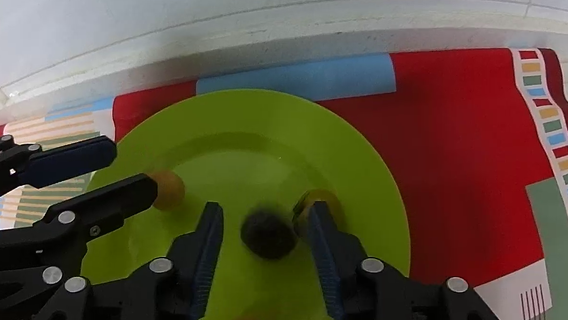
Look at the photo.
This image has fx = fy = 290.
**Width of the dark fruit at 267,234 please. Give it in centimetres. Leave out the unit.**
3.2

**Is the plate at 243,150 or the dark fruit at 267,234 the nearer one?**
dark fruit

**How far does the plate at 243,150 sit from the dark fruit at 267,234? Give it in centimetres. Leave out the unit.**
6.4

